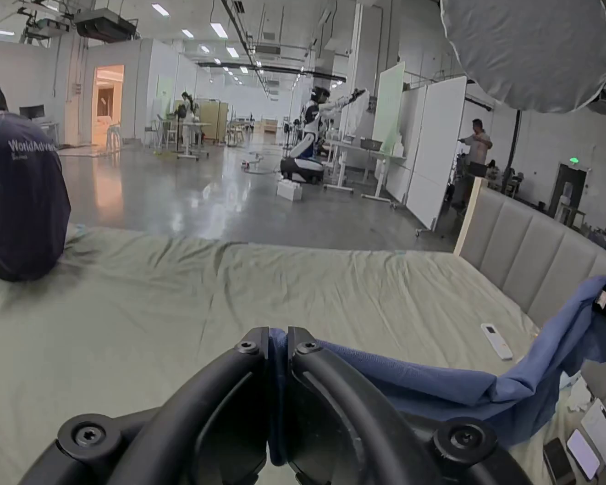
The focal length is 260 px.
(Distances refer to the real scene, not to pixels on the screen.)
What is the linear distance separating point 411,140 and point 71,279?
154.62 inches

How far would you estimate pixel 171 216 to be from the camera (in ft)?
7.65

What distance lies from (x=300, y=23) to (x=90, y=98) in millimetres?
6237

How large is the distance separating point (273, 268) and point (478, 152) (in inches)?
171.96

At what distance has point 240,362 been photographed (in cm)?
8.1

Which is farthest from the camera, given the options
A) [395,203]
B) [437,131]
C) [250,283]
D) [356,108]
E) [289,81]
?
[289,81]

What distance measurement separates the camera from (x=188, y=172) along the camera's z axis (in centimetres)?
388.6

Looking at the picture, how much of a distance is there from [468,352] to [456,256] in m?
0.66

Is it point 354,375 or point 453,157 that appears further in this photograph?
point 453,157

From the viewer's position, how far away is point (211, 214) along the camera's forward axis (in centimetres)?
252.5

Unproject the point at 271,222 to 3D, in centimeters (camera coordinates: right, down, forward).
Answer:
(-30.5, -19.1, 252.7)

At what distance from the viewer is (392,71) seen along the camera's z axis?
11.354 feet

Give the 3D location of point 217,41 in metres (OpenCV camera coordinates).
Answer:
(-2.335, -5.679, 5.658)

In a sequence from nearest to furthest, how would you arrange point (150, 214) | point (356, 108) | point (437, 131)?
point (150, 214), point (437, 131), point (356, 108)

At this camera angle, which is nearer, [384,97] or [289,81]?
[384,97]

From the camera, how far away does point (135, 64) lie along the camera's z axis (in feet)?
15.20

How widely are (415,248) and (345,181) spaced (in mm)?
2550

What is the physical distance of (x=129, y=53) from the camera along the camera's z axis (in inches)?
175.29

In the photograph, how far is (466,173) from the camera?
3.70 meters

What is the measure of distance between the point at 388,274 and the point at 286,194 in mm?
2470

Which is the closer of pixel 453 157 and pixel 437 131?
pixel 453 157

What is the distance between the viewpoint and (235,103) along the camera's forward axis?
245.42 inches

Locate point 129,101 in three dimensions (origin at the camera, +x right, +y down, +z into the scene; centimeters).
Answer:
(-442.2, -358.2, 503.0)
